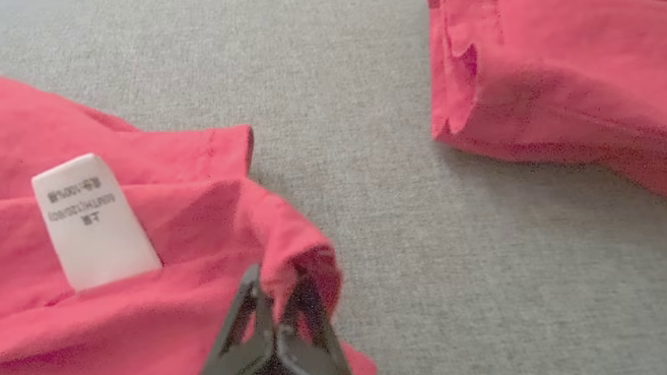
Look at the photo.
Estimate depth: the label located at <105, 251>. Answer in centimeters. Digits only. 13.2
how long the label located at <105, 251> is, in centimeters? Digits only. 3.3
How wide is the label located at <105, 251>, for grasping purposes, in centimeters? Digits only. 2.2
